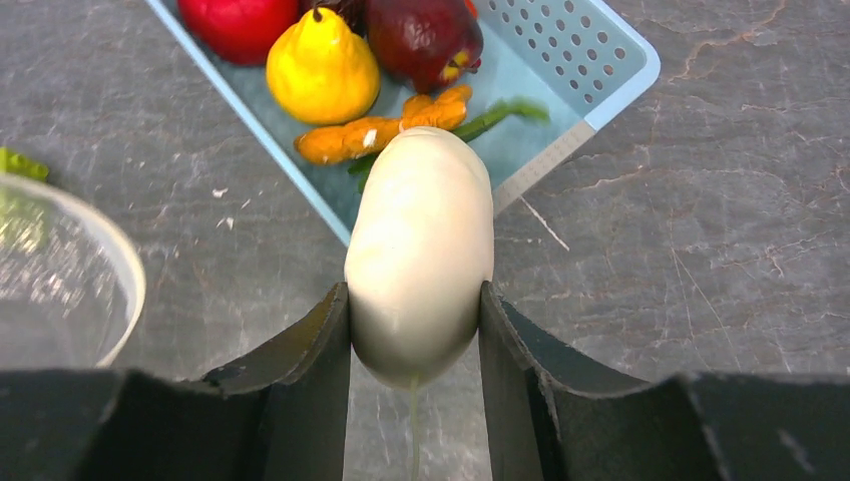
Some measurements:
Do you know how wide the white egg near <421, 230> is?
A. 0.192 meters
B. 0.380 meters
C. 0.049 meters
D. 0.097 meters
C.
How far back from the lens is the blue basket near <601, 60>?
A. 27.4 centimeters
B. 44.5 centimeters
A.
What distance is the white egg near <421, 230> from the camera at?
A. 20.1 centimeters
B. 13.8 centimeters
B.
